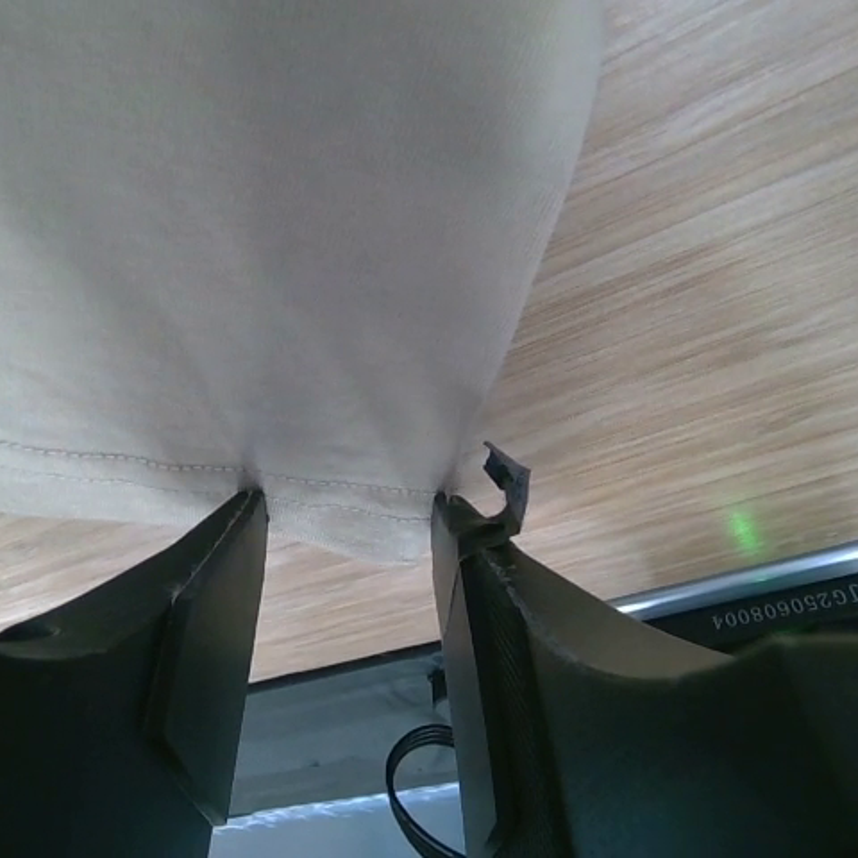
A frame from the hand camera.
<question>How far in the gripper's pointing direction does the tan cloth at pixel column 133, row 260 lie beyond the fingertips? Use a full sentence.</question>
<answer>The gripper's remaining advance to be level with the tan cloth at pixel column 133, row 260 is 0.6 cm.</answer>
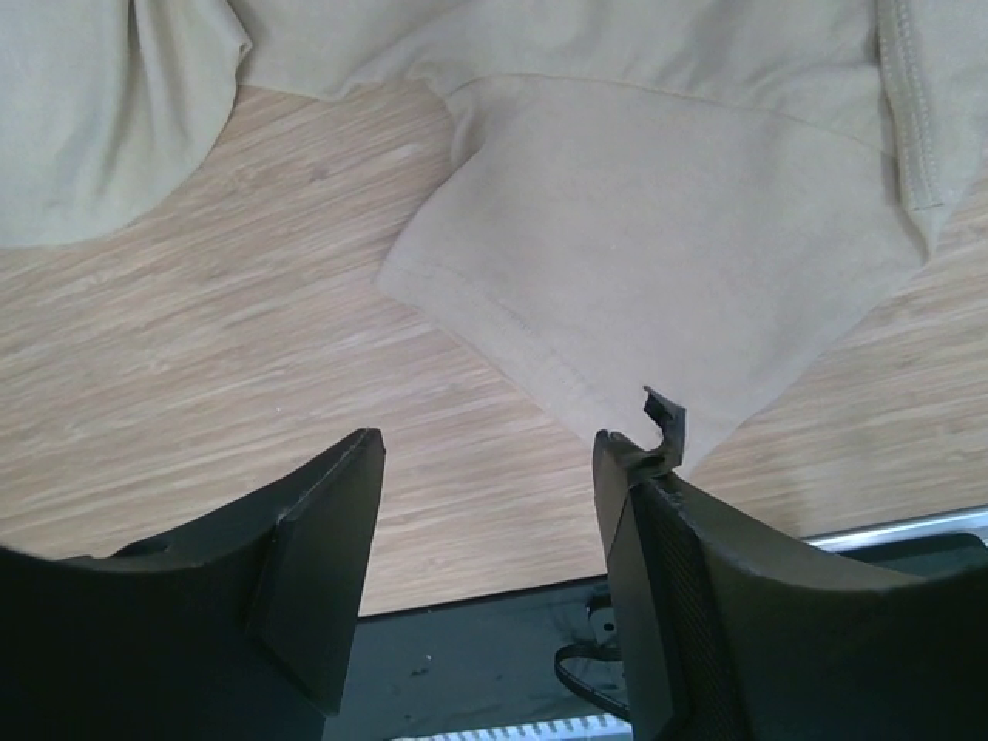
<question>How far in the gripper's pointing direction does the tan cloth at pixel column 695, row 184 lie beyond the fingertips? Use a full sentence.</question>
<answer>The gripper's remaining advance to be level with the tan cloth at pixel column 695, row 184 is 12.8 cm.</answer>
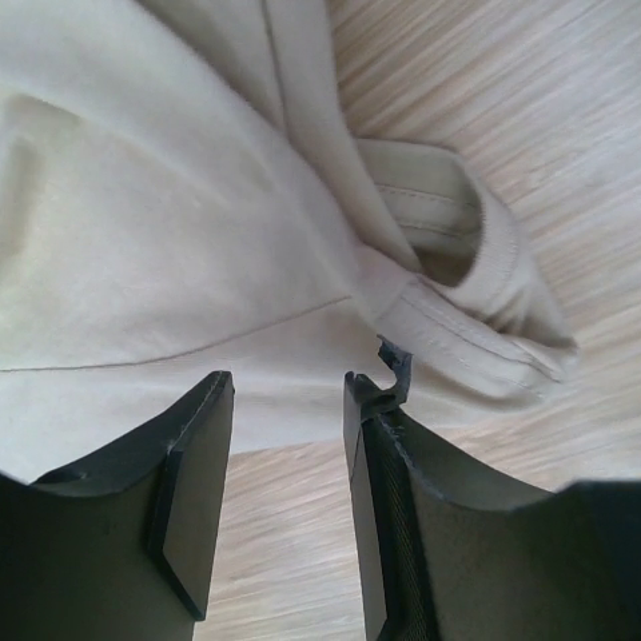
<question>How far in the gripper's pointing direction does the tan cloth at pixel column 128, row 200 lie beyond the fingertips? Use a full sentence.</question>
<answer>The gripper's remaining advance to be level with the tan cloth at pixel column 128, row 200 is 5.8 cm.</answer>
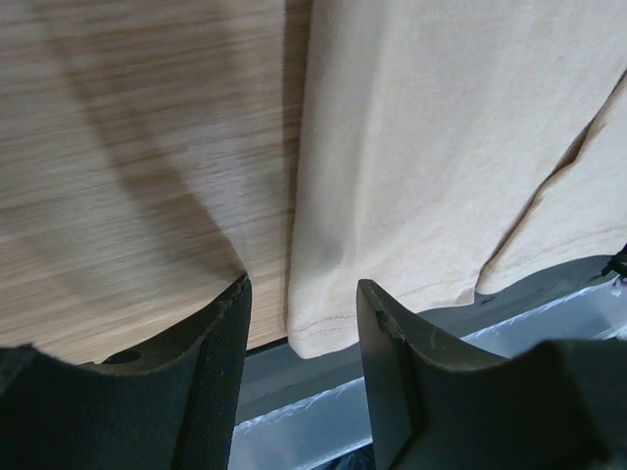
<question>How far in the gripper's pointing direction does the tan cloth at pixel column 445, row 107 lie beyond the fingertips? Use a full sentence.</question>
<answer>The gripper's remaining advance to be level with the tan cloth at pixel column 445, row 107 is 2.2 cm.</answer>
